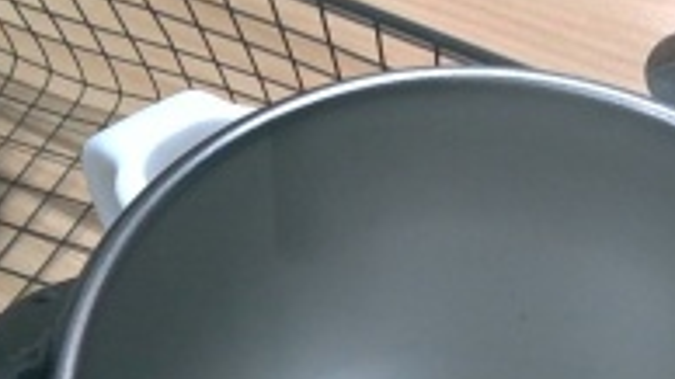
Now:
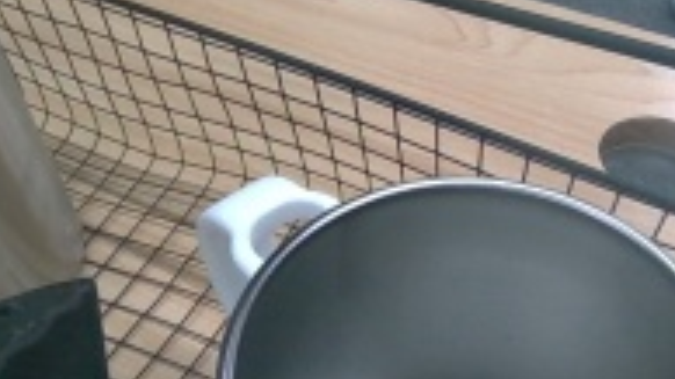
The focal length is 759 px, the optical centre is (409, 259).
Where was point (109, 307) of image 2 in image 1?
[29, 283]
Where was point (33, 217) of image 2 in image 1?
out of view
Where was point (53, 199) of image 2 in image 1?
out of view
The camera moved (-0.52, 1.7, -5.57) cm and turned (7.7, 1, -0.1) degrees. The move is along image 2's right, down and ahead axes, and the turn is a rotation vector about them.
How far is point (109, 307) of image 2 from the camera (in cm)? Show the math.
Match in image 1: (29, 283)
Lens distortion: small
With the camera's turn undone = (29, 283) rotated by (-7.7, -1, 0.1) degrees = (7, 386)
Parallax in x = 7 - 109 = -102 px
Pixels from centre = 7 - 409 = -402 px
Depth = (focal length * move right - pixels from centre * move ahead) / parallax = (759 * (-0.52) - (-402) * (-5.57)) / (-102) = (-394.68 - 2239.14) / (-102) = -2633.82 / (-102) = 25.8 cm
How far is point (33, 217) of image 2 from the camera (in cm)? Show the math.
Match in image 1: out of view, so can't triangulate
Estimated depth: about 22.9 cm
